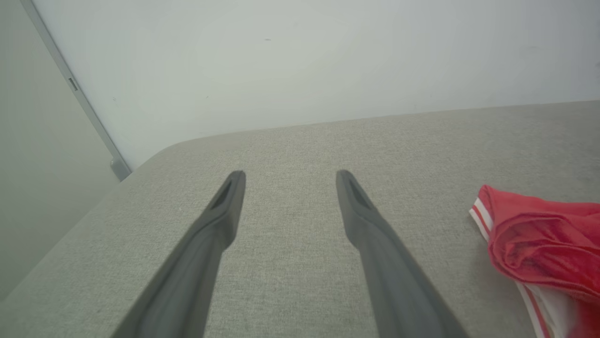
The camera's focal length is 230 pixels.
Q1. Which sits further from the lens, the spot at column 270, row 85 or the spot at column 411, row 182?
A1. Farther: the spot at column 270, row 85

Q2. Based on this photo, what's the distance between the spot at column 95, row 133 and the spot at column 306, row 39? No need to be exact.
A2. 75 centimeters

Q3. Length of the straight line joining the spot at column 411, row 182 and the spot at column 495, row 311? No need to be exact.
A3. It comes to 14 centimeters.

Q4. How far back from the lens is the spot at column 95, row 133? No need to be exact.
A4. 73 centimeters.

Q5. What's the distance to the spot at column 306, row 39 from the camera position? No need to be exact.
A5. The spot at column 306, row 39 sits about 56 centimeters away.

